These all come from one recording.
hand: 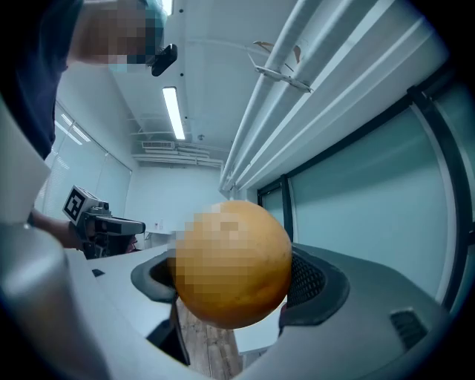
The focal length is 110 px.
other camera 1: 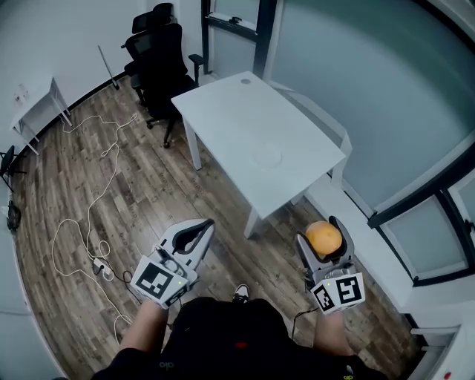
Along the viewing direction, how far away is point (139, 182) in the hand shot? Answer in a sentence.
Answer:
The camera is separated from point (139, 182) in the hand shot by 9.4 feet.
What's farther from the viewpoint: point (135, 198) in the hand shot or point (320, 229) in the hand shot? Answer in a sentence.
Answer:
Measured from the camera, the farther of point (135, 198) in the hand shot and point (320, 229) in the hand shot is point (135, 198) in the hand shot.
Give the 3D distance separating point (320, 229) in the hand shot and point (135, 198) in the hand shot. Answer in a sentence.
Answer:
From point (320, 229) in the hand shot to point (135, 198) in the hand shot it is 14.3 feet.
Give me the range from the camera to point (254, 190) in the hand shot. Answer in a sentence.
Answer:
Looking through the camera, point (254, 190) in the hand shot is about 8.3 feet away.
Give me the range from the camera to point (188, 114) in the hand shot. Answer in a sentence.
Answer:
The depth at point (188, 114) in the hand shot is 7.1 feet.
